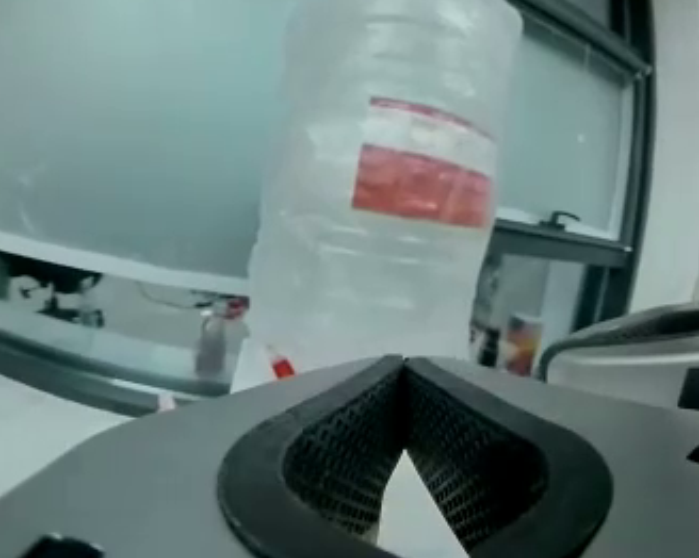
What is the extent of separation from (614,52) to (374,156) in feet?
4.207

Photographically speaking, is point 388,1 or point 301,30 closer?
point 388,1

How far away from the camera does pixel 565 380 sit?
117 millimetres

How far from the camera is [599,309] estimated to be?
45.22 inches

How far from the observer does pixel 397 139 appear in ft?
0.799

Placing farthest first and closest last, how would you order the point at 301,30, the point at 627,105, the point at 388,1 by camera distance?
1. the point at 627,105
2. the point at 301,30
3. the point at 388,1

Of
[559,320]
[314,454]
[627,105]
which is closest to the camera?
[314,454]

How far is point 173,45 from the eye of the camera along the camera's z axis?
64.6 cm

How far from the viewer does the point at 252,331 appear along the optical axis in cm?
36.8

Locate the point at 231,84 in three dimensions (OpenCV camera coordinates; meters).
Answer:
(-0.316, -0.474, 0.704)

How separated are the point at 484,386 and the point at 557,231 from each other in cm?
103.8

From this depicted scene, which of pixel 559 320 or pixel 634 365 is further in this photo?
pixel 559 320

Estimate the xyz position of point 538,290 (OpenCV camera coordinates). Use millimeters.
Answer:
(843, 85, 1334)

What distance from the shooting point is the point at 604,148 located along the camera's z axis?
3.035 feet

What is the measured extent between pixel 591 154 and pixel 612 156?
139mm

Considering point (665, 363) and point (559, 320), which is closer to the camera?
point (665, 363)

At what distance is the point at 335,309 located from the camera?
0.288 metres

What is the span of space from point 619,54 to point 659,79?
25.9 cm

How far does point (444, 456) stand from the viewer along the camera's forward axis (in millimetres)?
89

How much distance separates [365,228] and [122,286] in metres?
0.888

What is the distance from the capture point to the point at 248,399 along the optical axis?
0.087 m

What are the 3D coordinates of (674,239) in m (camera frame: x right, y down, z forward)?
(1.156, -0.071, 0.826)

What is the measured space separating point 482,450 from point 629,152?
1.454m
